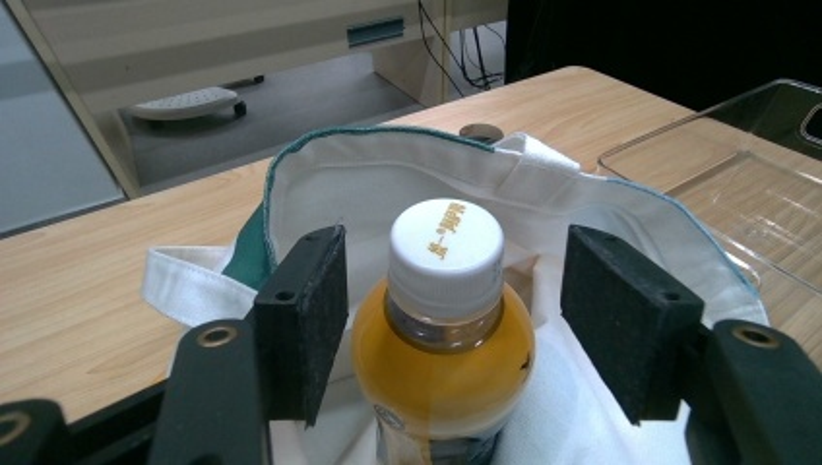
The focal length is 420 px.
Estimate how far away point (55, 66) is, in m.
1.054
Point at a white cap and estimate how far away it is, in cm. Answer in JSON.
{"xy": [446, 233], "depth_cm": 10.7}
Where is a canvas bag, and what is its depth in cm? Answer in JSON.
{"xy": [351, 173], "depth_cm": 18.8}
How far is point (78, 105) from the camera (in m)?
1.122
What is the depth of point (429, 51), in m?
1.539
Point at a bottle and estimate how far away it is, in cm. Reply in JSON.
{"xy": [442, 353], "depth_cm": 11.5}
